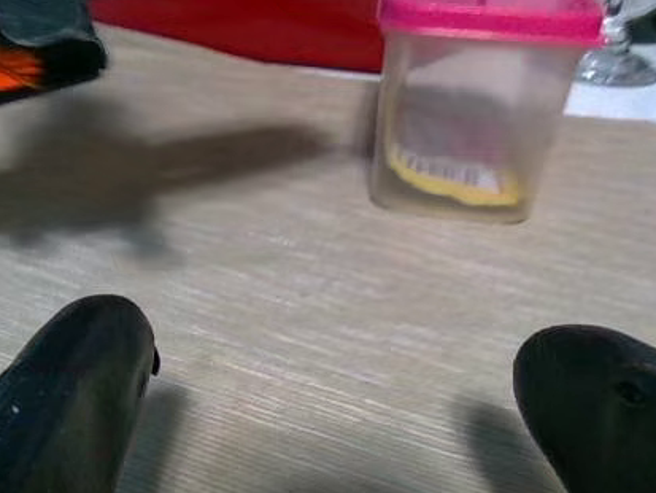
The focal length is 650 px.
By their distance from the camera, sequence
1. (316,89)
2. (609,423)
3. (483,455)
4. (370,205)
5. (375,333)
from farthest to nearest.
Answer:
(316,89), (370,205), (375,333), (483,455), (609,423)

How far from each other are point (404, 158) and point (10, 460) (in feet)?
0.549

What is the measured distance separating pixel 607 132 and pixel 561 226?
0.089 m

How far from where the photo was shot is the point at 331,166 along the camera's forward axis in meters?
0.242

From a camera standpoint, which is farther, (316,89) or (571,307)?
(316,89)

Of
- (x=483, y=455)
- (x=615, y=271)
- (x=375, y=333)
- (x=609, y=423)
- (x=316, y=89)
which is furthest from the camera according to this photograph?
(x=316, y=89)

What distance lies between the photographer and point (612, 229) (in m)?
0.213

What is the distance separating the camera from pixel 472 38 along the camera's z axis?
0.589ft

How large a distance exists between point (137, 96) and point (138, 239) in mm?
120

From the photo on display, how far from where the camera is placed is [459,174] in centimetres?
20.7

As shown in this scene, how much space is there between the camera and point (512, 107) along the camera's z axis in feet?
0.626

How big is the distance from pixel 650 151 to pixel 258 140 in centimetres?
15.7

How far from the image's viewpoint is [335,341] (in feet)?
0.521

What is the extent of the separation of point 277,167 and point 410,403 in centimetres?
12.1

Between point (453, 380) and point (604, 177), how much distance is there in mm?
133

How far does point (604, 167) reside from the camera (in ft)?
0.823

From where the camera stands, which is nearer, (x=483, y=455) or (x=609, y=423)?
(x=609, y=423)

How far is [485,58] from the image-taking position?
182 millimetres

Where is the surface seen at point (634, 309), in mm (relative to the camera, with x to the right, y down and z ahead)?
(83, 17, 177)

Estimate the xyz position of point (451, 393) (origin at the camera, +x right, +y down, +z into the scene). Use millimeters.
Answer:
(28, 34, 145)

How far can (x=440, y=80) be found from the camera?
0.190 metres

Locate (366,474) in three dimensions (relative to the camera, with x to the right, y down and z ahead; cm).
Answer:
(0.8, 4.5, 12.5)

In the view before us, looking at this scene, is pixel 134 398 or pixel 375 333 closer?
pixel 134 398
